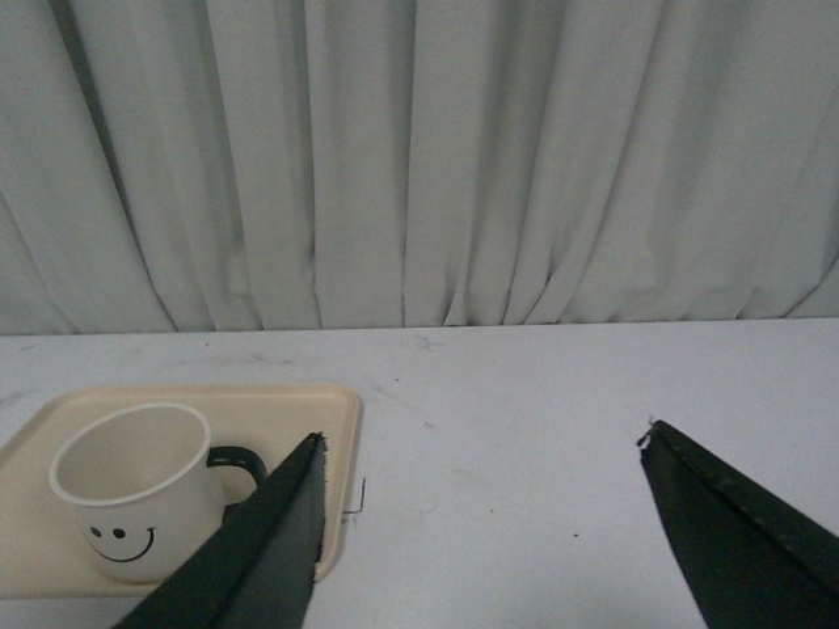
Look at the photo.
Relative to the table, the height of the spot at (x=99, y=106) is twenty-six centimetres.
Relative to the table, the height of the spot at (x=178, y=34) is thirty-two centimetres.
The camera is thirty-four centimetres above the table.
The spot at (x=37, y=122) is twenty-five centimetres above the table.
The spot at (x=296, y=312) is three centimetres above the table.
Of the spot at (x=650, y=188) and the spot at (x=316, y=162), the spot at (x=316, y=162) is higher.
